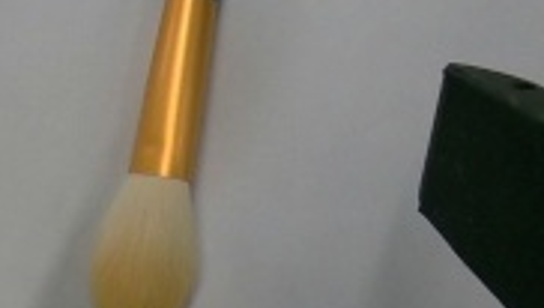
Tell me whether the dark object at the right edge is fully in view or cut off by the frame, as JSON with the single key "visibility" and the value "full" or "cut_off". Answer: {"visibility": "cut_off"}
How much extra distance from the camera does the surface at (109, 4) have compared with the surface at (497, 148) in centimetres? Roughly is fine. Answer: 7 cm
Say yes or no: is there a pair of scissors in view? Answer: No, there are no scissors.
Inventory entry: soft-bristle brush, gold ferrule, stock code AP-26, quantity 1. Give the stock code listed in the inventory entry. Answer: AP-26
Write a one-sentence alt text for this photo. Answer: A brush with pale bristles and a shiny gold ferrule lies on a light grey surface, with a dark object at the right edge.
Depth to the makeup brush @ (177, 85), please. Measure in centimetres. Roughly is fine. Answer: 15 cm
